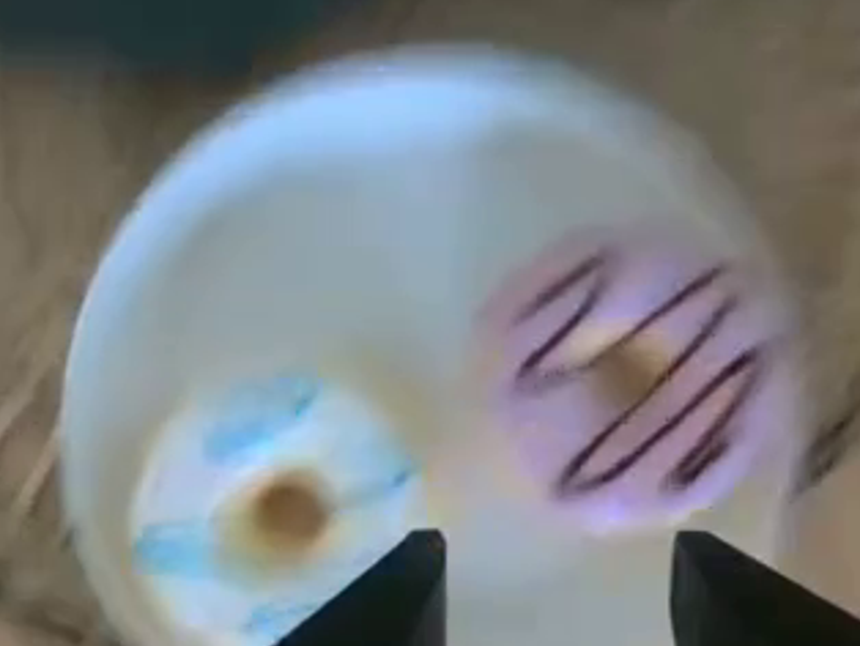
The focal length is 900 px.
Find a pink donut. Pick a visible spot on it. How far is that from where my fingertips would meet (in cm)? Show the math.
Where the fingertips would meet: pixel (579, 581), depth ≈ 10.9 cm
Pink donut: pixel (631, 327), depth ≈ 23.8 cm
Ahead = object depth − fingertip depth = 23.8 − 10.9 = 12.9 cm
Right of the fingertips ≈ 2.6 cm
Down from the fingertips ≈ -4.6 cm
Total distance = √(ahead² + right² + down²) = √(12.9² + 2.6² + (-4.6)²) = 13.9 cm
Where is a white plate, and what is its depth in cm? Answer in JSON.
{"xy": [319, 242], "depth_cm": 26.6}
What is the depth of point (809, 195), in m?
0.282
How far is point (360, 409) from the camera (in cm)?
22.7
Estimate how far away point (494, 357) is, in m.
0.233
